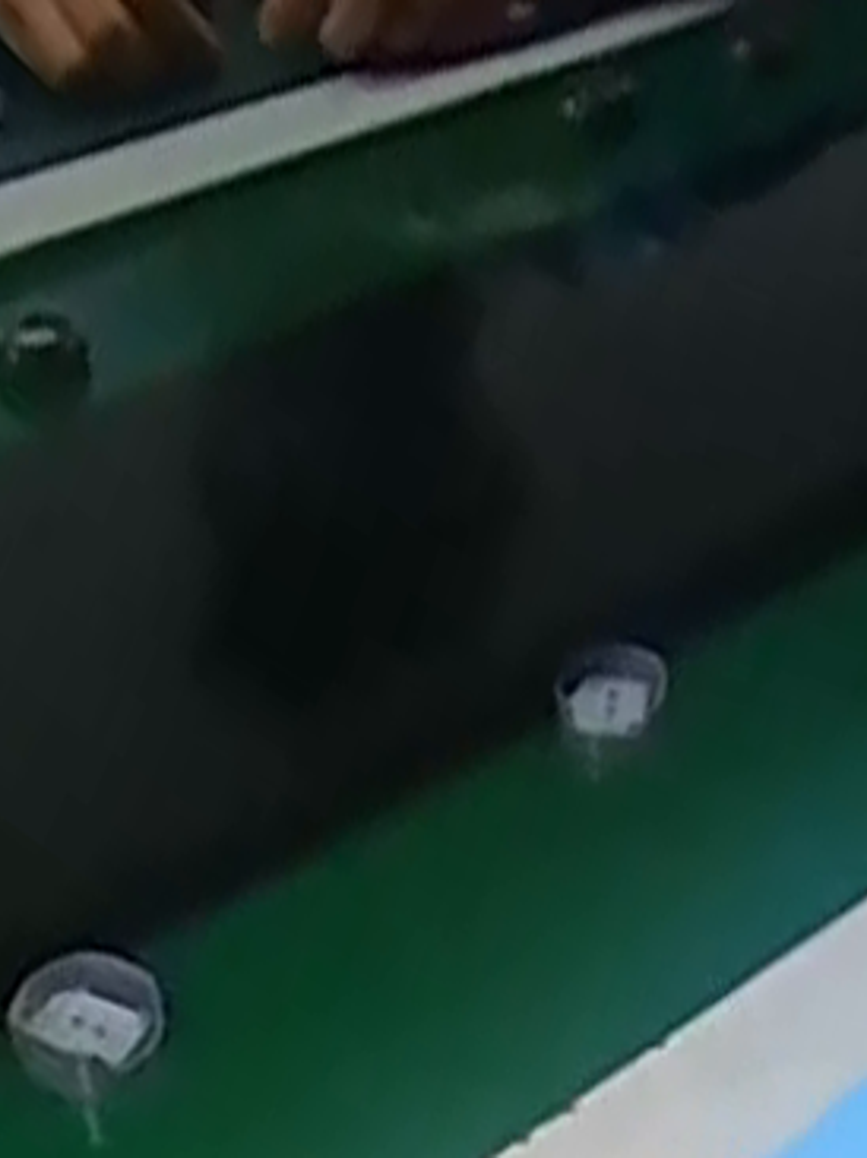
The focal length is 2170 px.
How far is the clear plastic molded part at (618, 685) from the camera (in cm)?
49.7
